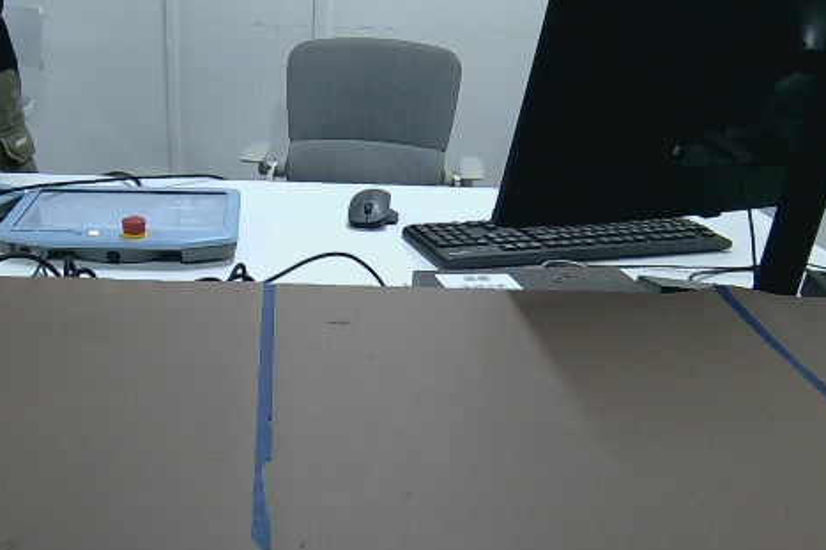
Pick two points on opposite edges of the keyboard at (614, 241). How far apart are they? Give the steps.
Actual size: about 44.5 cm
Edge pixels: (414, 245), (729, 240)
Apparent size = sqrt((729 - 414)^2 + (245 - 240)^2) = 315 px
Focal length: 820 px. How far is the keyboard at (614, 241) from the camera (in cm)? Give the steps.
Distance = focal length * actual size / apparent size = 820 * 44.5 / 315 = 115.8 cm
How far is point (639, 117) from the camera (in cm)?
73.1
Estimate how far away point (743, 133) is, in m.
0.78
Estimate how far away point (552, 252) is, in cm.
105.8
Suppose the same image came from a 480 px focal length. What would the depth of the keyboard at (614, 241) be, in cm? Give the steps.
Distance = focal length * actual size / apparent size = 480 * 44.5 / 315 = 67.8 cm
